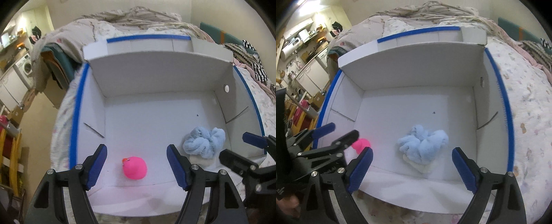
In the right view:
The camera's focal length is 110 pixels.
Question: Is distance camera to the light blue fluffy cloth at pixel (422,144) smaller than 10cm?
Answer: No

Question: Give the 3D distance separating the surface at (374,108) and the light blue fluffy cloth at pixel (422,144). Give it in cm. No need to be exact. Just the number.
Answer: 19

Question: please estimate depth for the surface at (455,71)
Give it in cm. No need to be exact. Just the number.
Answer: 19

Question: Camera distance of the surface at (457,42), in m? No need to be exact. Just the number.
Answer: 0.13

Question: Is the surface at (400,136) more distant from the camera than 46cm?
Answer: No

